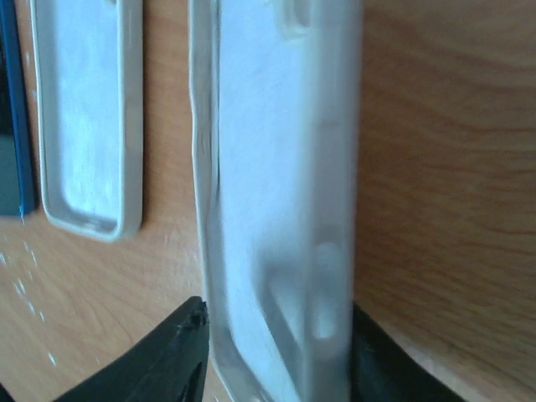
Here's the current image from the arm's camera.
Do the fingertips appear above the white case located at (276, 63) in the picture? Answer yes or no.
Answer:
no
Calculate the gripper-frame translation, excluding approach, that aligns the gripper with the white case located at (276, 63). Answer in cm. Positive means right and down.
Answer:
(+0.1, -6.3)
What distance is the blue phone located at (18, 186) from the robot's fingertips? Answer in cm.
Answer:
19.9
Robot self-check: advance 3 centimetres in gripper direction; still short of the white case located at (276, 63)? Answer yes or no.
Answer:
yes
